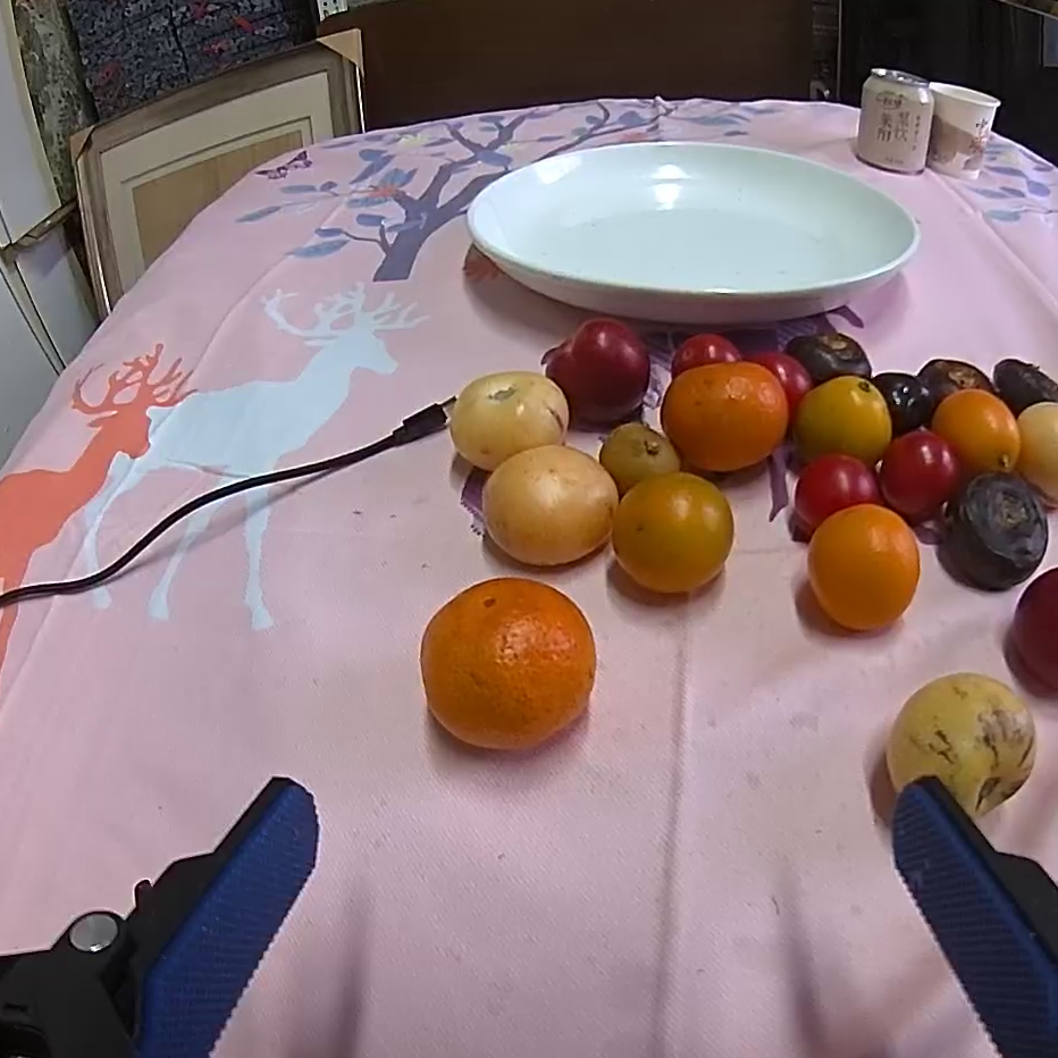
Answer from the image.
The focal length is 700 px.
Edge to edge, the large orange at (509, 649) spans 1.8 in.
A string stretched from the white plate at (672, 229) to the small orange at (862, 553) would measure 11.3 in.
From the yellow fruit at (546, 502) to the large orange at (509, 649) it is 2.5 in.
